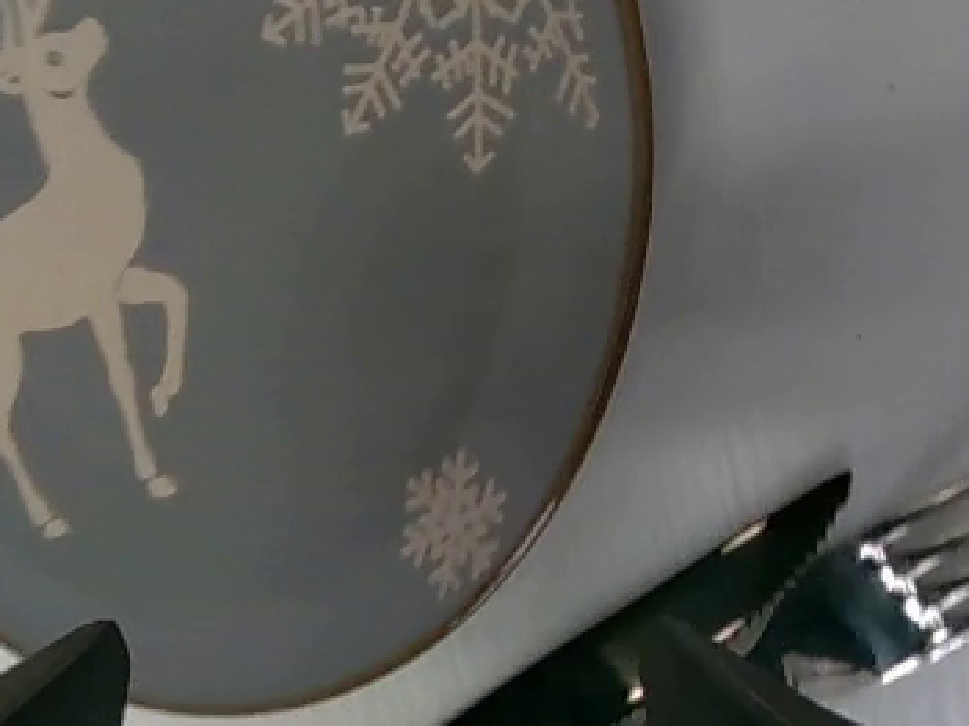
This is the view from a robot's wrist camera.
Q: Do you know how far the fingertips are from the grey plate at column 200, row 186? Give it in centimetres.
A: 11.2 cm
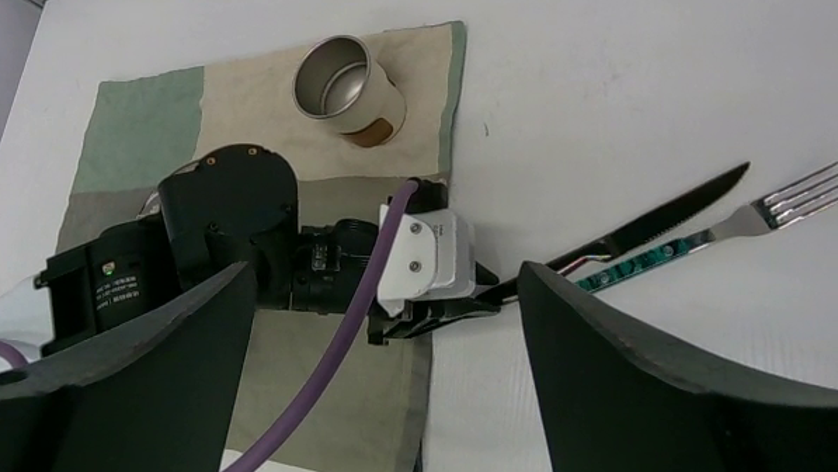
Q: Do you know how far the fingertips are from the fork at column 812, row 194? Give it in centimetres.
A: 34.3 cm
